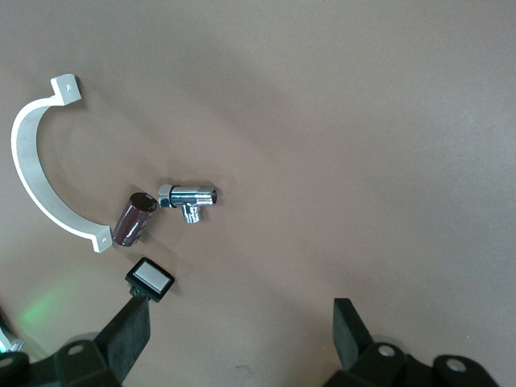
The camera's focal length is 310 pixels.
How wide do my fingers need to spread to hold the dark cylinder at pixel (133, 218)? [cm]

About 2.7 centimeters.

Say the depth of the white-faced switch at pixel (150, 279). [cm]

About 37.3 centimeters.

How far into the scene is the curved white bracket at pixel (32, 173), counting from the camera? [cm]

About 36.4 centimeters.

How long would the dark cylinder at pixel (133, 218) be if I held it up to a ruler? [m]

About 0.066 meters.

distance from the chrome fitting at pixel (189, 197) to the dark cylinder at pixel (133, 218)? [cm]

About 7.1 centimeters.

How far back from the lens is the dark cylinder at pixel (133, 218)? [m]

About 0.333 meters.

